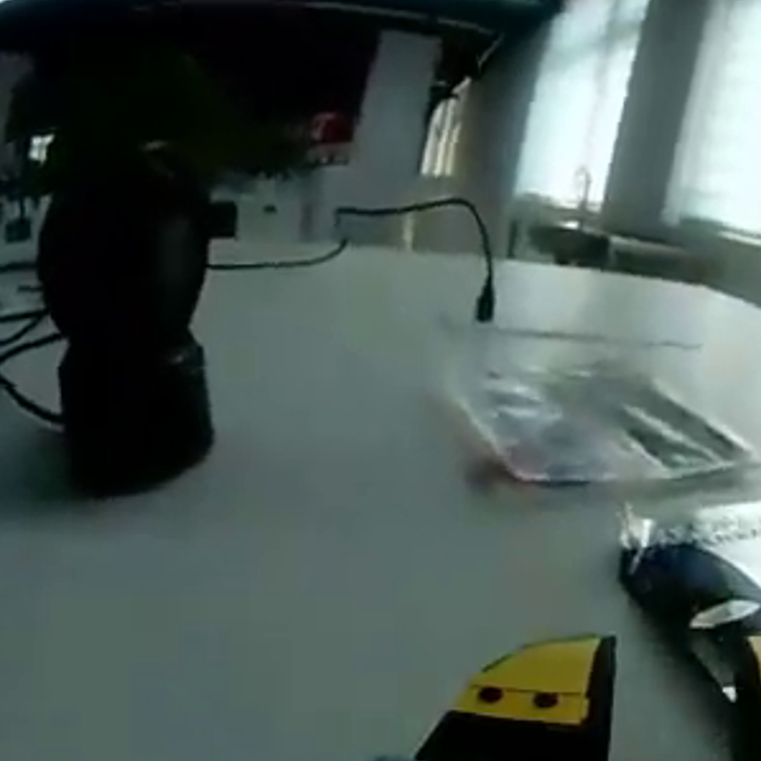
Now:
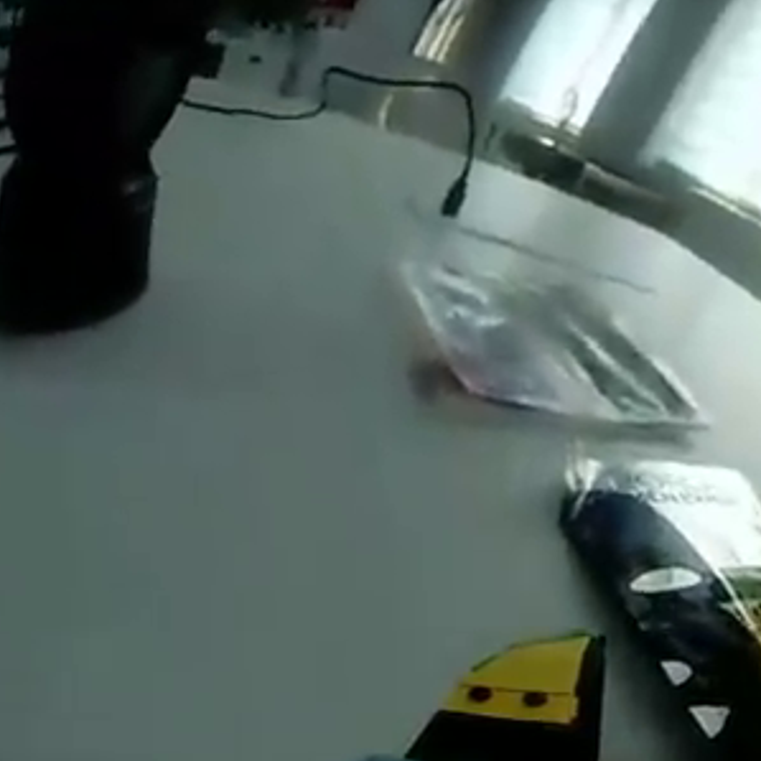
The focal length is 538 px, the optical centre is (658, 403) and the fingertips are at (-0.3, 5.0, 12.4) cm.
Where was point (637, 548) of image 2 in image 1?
[695, 590]
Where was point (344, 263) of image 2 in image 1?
[390, 388]
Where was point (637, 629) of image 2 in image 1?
[700, 665]
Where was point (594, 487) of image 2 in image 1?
[650, 542]
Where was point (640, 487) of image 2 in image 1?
[694, 534]
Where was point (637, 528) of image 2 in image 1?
[694, 571]
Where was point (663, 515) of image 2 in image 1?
[718, 555]
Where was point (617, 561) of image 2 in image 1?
[677, 605]
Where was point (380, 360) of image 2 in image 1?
[436, 470]
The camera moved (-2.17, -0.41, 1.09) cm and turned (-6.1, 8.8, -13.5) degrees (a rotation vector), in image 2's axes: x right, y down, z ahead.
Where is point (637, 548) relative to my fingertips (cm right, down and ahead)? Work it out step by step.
Same point in image 1: (695, 590)
Lens distortion: small
With the camera's turn undone = (695, 590) rotated by (6.1, -8.8, 13.5) degrees = (576, 523)
Shift in x = 576 − 637 = -61 px
Pixels from centre = 576 − 658 = -82 px
Depth = (focal length × move right − pixels from centre × move ahead) ÷ shift = (538 × (-2.17) − (-82) × 1.09) ÷ (-61) = (-1167.46 − (-89.38)) ÷ (-61) = -1078.08 ÷ (-61) = 17.7 cm
Right of the camera = (x − centre x) × depth ÷ focal length = (637 − 658) × 17.7 ÷ 538 = -0.7 cm
Down from the camera = (y − centre y) × depth ÷ focal length = (548 − 403) × 17.7 ÷ 538 = 4.8 cm
From the fingertips = (right, down, depth) − fingertips = (-0.7, 4.8, 17.7) − (-0.3, 5.0, 12.4) = (-0.4, -0.2, 5.3) cm
Would closing now pinch that exact spot? no
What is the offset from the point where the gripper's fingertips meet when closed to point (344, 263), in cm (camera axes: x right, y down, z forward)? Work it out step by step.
Same point in image 1: (390, 388)
Lens distortion: too large to triangulate
Depth ≈ 27.0 cm
Right of the camera ≈ -18.5 cm
Down from the camera ≈ -8.3 cm
From the fingertips = (right, down, depth) − fingertips = (-18.5, -8.3, 27.0) − (-0.3, 5.0, 12.4) = (-18.2, -13.3, 14.6) cm
Would closing now pinch that exact spot? no
